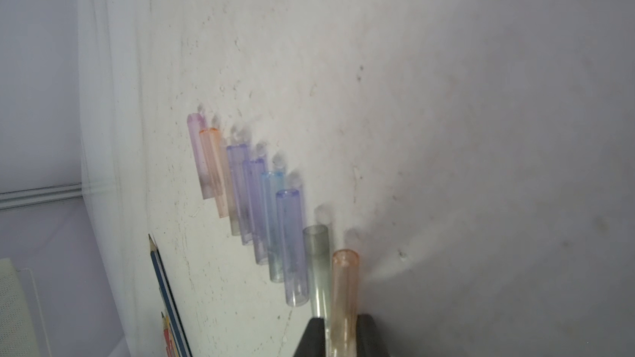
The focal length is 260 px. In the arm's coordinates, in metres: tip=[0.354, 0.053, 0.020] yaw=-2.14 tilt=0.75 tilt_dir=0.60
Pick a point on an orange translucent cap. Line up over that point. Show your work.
Orange translucent cap: pixel (344, 297)
Spot straight below the gripper: (341, 329)
Offset right in the image ≈ 0.001 m
Offset up in the image ≈ 0.012 m
Image right, in the arm's axes = (cos(yaw), sin(yaw)) = (cos(-2.14), sin(-2.14)) = (-0.539, -0.842)
Image up, in the arm's axes = (-sin(yaw), cos(yaw)) = (0.842, -0.539)
Move = offset right * image right + offset up * image up = 0.001 * (-0.539, -0.842) + 0.012 * (0.842, -0.539) = (0.010, -0.007) m
Target = tip + move = (0.354, 0.053) + (0.010, -0.007) = (0.364, 0.046) m
Distance to move = sqrt(0.010^2 + (-0.007)^2) = 0.012 m
Lined up already (within 0.02 m)? 0.012 < 0.02, so yes
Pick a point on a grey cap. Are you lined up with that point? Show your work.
Grey cap: pixel (318, 266)
Spot straight below the gripper: (341, 329)
Offset right in the image ≈ -0.014 m
Offset up in the image ≈ 0.018 m
Image right, in the arm's axes = (cos(yaw), sin(yaw)) = (cos(-2.14), sin(-2.14)) = (-0.539, -0.842)
Image up, in the arm's axes = (-sin(yaw), cos(yaw)) = (0.842, -0.539)
Move = offset right * image right + offset up * image up = -0.014 * (-0.539, -0.842) + 0.018 * (0.842, -0.539) = (0.023, 0.002) m
Target = tip + move = (0.354, 0.053) + (0.023, 0.002) = (0.377, 0.055) m
Distance to move = sqrt(0.023^2 + 0.002^2) = 0.023 m
Lined up (within 0.02 m)? 0.023 >= 0.02, so no
